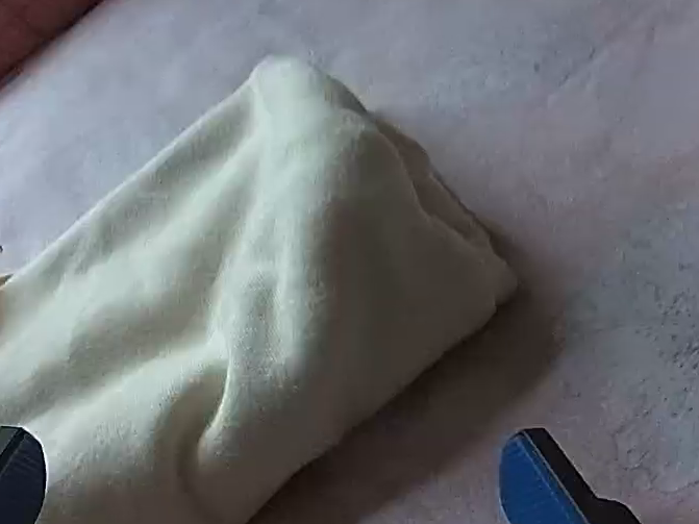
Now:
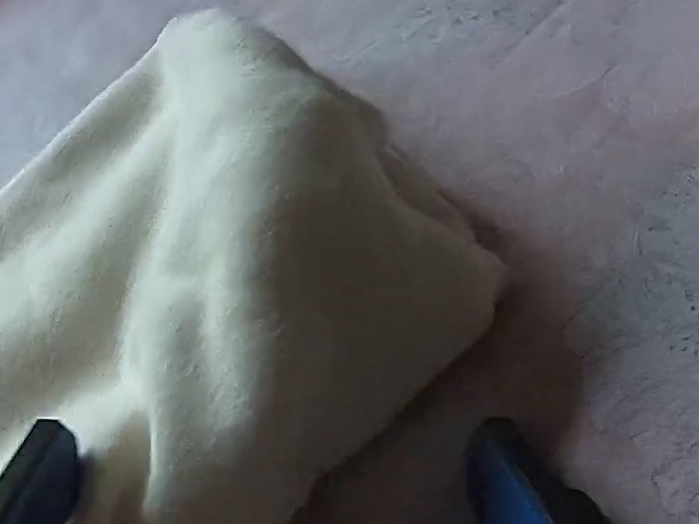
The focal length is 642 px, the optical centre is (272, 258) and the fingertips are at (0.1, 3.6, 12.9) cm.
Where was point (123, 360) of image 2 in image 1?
[212, 324]
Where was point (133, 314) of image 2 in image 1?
[223, 289]
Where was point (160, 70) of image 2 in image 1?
[251, 103]
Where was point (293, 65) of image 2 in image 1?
[351, 106]
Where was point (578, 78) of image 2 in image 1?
[596, 125]
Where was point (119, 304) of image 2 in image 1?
[211, 282]
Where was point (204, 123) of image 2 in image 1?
[284, 147]
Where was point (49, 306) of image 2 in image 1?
[154, 286]
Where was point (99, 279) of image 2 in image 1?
[196, 265]
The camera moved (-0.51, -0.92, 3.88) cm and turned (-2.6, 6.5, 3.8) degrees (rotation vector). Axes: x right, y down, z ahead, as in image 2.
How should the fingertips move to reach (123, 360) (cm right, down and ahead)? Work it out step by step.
Match in image 1: (212, 324)
Lens distortion: small
Corrected for the turn = (212, 324) rotated by (2.6, -6.5, -3.8) degrees = (141, 302)
Shift in y = 302 - 360 = -58 px
Pixels from centre = 302 - 258 = 44 px
Depth = (focal length * move down - pixels from centre * move ahead) / shift = (642 * (-0.92) - 44 * 3.88) / (-58) = (-590.64 - 170.72) / (-58) = -761.36 / (-58) = 13.1 cm
Right of the camera = (x - centre x) * depth / focal length = (123 - 272) * 13.1 / 642 = -3.0 cm
Down from the camera = (y - centre y) * depth / focal length = (360 - 258) * 13.1 / 642 = 2.1 cm
From the fingertips = (right, down, depth) - fingertips = (-3.0, 2.1, 13.1) - (0.1, 3.6, 12.9) = (-3.1, -1.5, 0.2) cm
Would closing now pinch that exact spot? maybe
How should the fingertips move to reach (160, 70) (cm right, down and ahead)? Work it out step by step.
Match in image 1: (251, 103)
Lens distortion: small
Corrected for the turn = (251, 103) rotated by (2.6, -6.5, -3.8) degrees = (165, 74)
Shift in x = 165 - 160 = 5 px, too small to triangulate
Depth by eye: about 20.0 cm
Right of the camera: about -3.6 cm
Down from the camera: about -6.1 cm
From the fingertips = (right, down, depth) - fingertips = (-3.6, -6.1, 20.0) - (0.1, 3.6, 12.9) = (-3.7, -9.7, 7.1) cm
Would closing now pinch that exact spot? no
